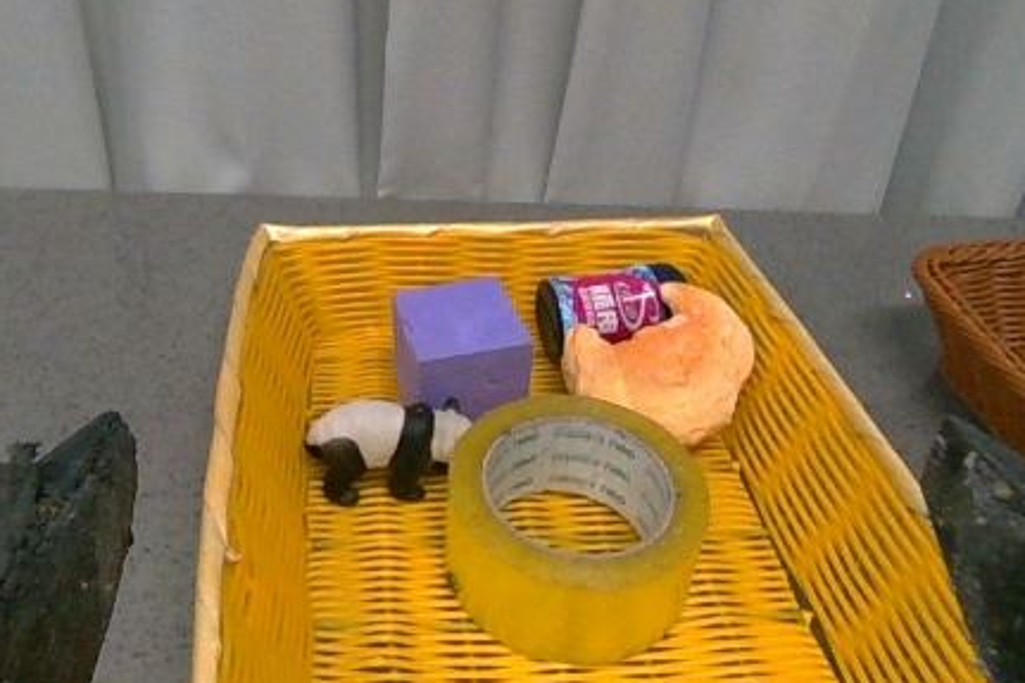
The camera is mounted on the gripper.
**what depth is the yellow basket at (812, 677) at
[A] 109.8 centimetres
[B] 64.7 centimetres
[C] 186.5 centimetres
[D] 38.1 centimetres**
[D] 38.1 centimetres

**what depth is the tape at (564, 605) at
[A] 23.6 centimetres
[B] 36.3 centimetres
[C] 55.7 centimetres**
[B] 36.3 centimetres

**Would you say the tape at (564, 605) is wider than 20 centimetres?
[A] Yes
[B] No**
[B] No

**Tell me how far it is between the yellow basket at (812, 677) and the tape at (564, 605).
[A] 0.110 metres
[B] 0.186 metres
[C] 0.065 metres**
[A] 0.110 metres

